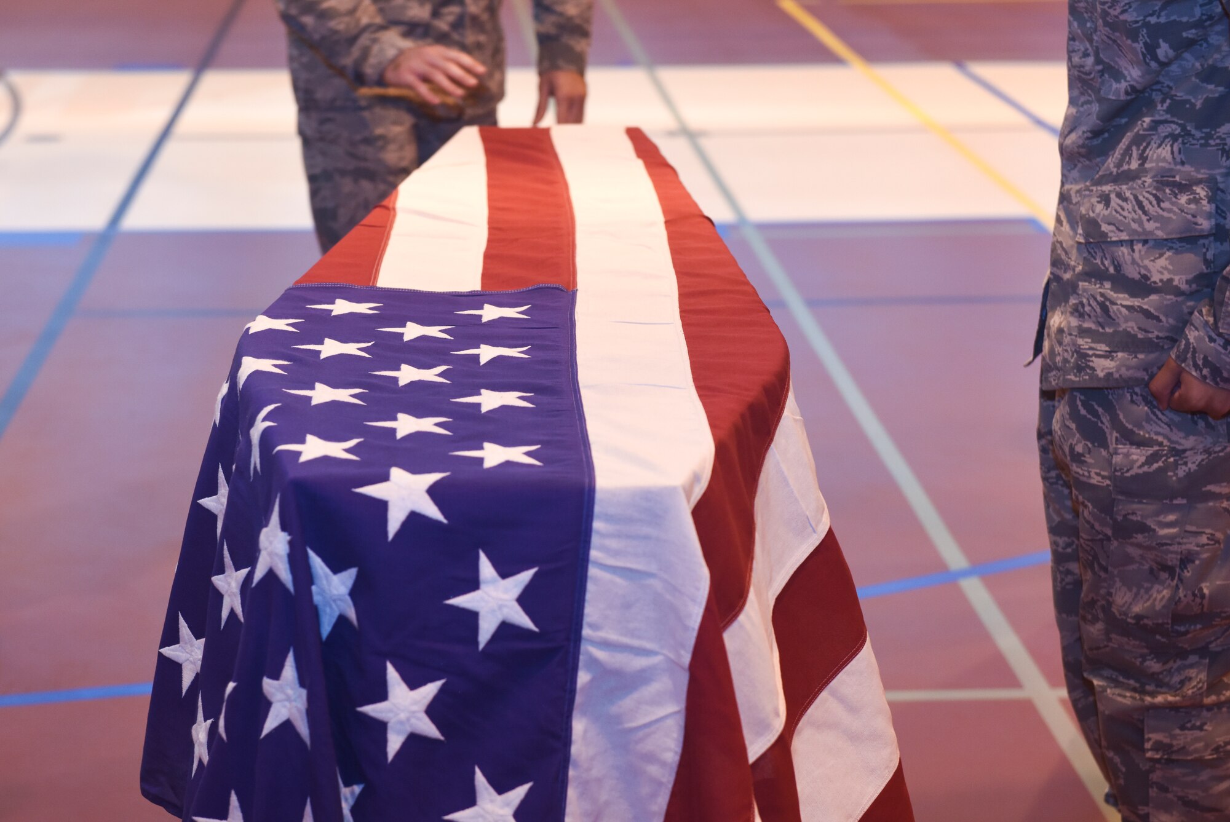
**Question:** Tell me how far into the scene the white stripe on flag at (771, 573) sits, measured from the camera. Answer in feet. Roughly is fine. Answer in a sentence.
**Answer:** The distance between the lens and the white stripe on flag at (771, 573) is 7 feet.

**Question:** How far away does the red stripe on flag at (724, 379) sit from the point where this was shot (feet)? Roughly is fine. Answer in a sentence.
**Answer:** Along the camera's viewing axis, the red stripe on flag at (724, 379) is 7 feet out.

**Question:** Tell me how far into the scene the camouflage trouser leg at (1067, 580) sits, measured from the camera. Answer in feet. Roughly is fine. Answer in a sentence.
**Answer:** The camouflage trouser leg at (1067, 580) has a depth from the camera of 9 feet.

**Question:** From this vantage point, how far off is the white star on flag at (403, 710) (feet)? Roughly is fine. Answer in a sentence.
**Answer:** From the viewpoint of this photo, the white star on flag at (403, 710) is 6 feet away.

